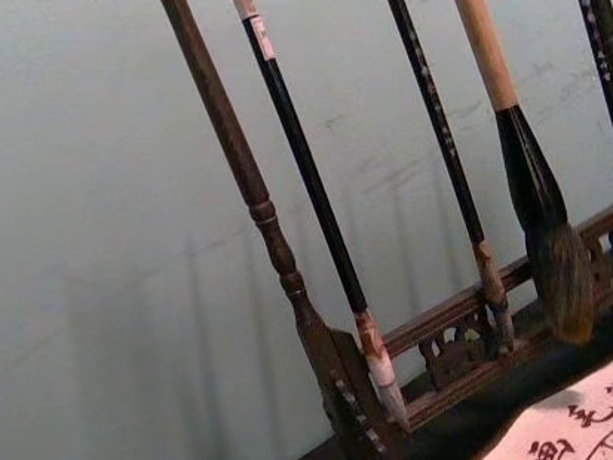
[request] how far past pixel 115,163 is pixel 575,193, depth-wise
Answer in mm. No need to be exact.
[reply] 151 mm.
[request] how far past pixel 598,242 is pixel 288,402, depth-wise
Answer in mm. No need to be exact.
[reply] 70 mm.
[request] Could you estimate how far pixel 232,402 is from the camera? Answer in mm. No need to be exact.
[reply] 389 mm.
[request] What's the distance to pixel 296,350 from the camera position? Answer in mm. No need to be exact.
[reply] 401 mm.
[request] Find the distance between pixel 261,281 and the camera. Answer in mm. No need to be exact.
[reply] 397 mm.
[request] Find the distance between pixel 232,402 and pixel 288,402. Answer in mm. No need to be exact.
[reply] 39 mm.
